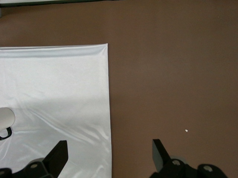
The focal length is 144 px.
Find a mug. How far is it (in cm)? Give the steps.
Location: (6, 116)
Edge pixels: (7, 108), (7, 137)
Size in pixels = 137 − 108 = 29 px
True size ≈ 12.2 cm
Depth = focal length × true size / size in pixels = 144 × 12.2 / 29 = 60.6 cm
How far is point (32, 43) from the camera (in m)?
0.572
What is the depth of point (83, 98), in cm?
57.4
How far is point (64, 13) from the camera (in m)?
0.561
